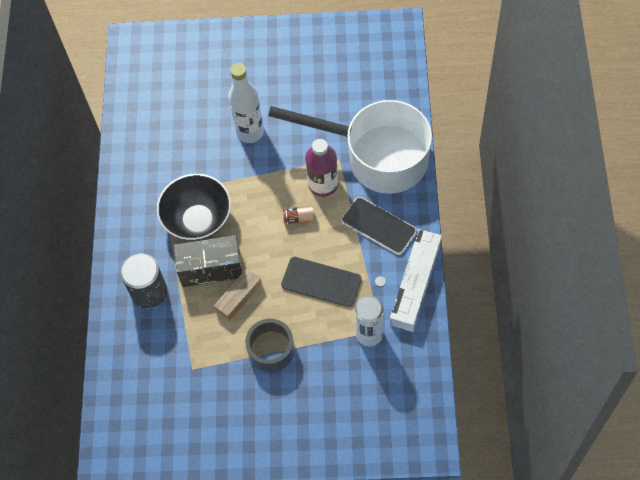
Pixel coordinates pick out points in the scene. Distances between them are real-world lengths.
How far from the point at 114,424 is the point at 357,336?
49.3 cm

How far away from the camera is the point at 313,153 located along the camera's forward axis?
7.285 ft

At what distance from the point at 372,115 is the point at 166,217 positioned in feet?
1.568

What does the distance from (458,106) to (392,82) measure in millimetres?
755

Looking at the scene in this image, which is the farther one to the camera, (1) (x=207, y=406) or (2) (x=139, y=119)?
(2) (x=139, y=119)

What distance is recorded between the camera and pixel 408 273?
2.204 m

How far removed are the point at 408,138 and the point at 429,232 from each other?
9.63 inches

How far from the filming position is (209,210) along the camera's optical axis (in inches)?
91.49

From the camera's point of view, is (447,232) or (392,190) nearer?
(392,190)

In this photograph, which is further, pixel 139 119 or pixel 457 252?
pixel 457 252

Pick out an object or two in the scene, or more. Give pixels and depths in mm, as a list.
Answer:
- bottle (321, 169): 2231 mm

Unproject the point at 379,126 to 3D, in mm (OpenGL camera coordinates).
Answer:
(127, 242, -2392)

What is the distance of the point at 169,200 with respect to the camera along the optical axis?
2309mm

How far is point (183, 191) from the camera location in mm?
2323

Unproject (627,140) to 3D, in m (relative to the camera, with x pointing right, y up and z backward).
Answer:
(0.848, 0.274, -3.091)

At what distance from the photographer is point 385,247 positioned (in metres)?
2.266

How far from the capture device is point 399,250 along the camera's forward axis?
88.94 inches

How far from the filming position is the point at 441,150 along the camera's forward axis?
310.5cm
